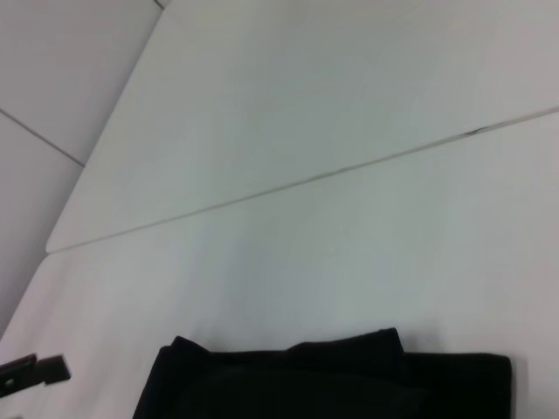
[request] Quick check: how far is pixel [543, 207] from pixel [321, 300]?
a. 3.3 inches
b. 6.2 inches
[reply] b. 6.2 inches
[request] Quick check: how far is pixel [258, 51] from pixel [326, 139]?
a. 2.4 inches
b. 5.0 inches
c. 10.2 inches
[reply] c. 10.2 inches
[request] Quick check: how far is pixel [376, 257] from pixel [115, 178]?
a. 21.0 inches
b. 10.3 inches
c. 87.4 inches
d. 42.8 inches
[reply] a. 21.0 inches
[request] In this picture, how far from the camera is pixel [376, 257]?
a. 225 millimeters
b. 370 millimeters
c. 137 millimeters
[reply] b. 370 millimeters
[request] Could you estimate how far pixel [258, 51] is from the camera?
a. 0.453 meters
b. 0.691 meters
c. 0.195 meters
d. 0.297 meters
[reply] b. 0.691 meters
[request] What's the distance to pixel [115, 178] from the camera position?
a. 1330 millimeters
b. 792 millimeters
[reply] b. 792 millimeters
